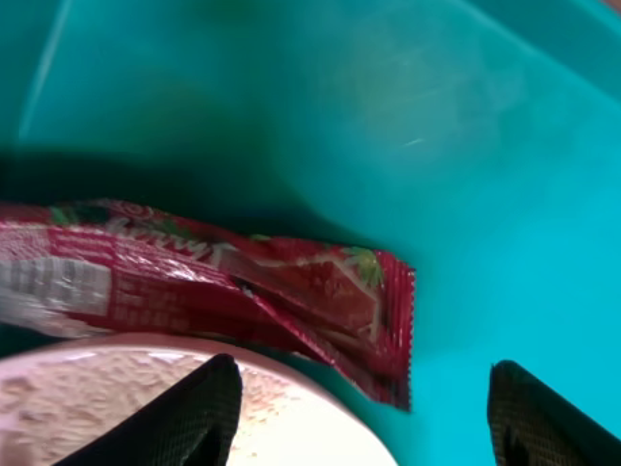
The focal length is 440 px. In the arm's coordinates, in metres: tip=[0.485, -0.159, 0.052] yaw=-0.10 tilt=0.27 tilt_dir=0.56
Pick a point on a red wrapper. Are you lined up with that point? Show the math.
Red wrapper: pixel (75, 270)
Where the gripper would land: (335, 298)
Gap right in the image ≈ -0.072 m
Gap up in the image ≈ 0.011 m
Image right, in the arm's axes = (cos(yaw), sin(yaw)) = (cos(-0.10), sin(-0.10)) = (0.995, -0.100)
Image up, in the arm's axes = (-sin(yaw), cos(yaw)) = (0.100, 0.995)
Move = gap right * image right + gap up * image up = -0.072 * (0.995, -0.100) + 0.011 * (0.100, 0.995) = (-0.071, 0.018) m
New position = tip + move = (0.485, -0.159) + (-0.071, 0.018) = (0.414, -0.141) m
Distance to move = sqrt((-0.071)^2 + 0.018^2) = 0.073 m
Lined up (within 0.02 m)? 0.073 >= 0.02, so no
